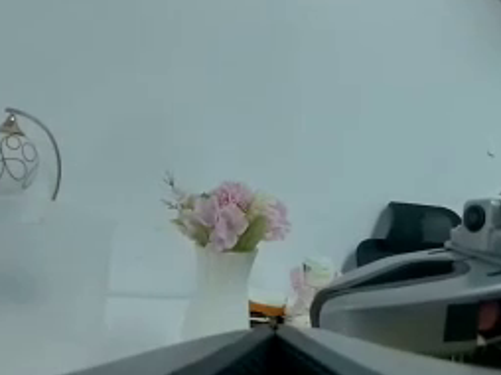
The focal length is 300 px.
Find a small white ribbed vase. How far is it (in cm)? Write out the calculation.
Position in the image: (219, 302)
Edges: (194, 293), (247, 299)
Apparent size = sqrt((247 - 194)^2 + (299 - 293)^2) = 53 px
Actual size ≈ 6.2 cm
Depth = focal length * actual size / apparent size = 300 * 6.2 / 53 = 35.1 cm
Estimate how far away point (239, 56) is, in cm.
78.9
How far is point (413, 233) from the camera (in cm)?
97.7
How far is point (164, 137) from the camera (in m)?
0.71
